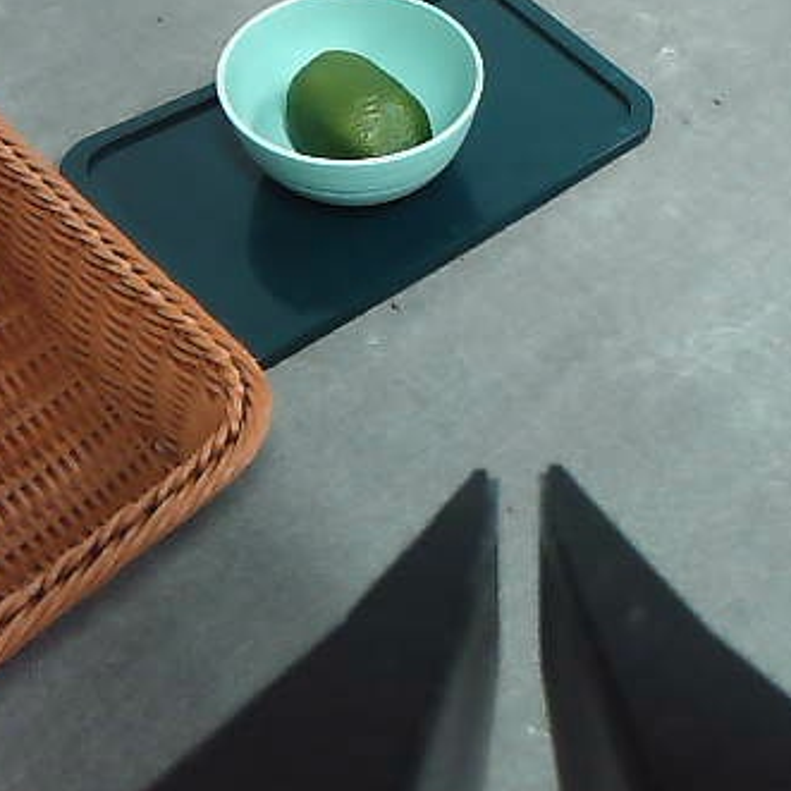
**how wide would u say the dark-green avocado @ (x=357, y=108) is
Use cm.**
About 6.4 centimeters across.

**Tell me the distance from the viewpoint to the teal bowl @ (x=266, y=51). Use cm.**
Close to 50.9 centimeters.

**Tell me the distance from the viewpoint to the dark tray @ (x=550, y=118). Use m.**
That's 0.556 meters.

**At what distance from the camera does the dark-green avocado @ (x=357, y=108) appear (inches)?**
Maybe 19.2 inches.

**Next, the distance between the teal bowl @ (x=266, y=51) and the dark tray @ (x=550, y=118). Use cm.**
It's about 14.5 centimeters.

